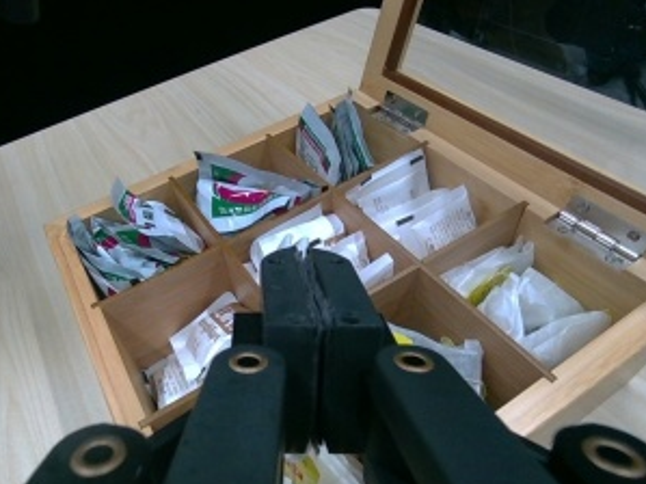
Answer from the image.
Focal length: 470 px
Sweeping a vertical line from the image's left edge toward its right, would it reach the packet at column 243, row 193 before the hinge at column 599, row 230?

yes

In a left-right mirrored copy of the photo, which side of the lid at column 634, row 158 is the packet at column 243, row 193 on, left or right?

right

